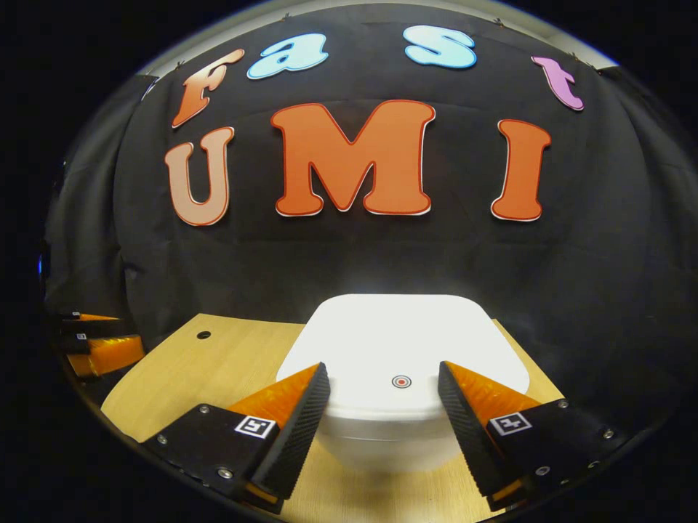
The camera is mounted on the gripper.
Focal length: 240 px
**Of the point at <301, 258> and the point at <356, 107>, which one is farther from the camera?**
the point at <301, 258>

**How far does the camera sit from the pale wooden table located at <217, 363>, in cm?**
54.7 cm

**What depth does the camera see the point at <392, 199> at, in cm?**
51.3 cm

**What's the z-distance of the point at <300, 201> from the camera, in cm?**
56.2 cm

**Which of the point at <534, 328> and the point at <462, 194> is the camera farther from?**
the point at <534, 328>

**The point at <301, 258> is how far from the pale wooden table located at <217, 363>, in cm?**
44.2 cm

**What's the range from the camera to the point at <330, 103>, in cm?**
42.8 cm

